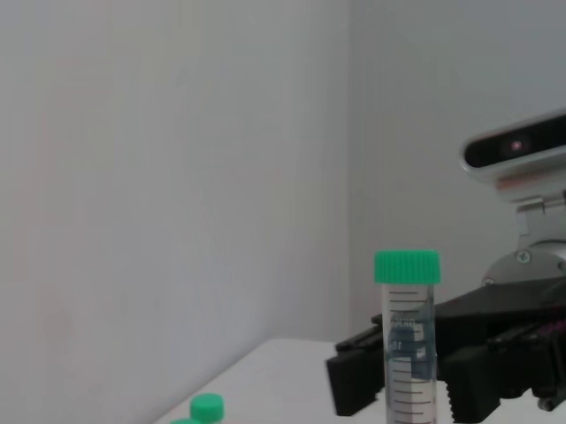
- Now find how far the surface at column 353, row 146 is from the surface at column 111, row 349. Answer in centimetres.
= 66.8
- What distance separates the surface at column 111, row 349 from the camera (centimetres)?
= 51.7
- depth from camera for the surface at column 14, row 262
Answer in centimetres.
= 42.0
- When you look at this picture and think about how far things are from the camera, which would you say is nearer, the surface at column 353, row 146 or the surface at column 260, row 268?
= surface at column 260, row 268
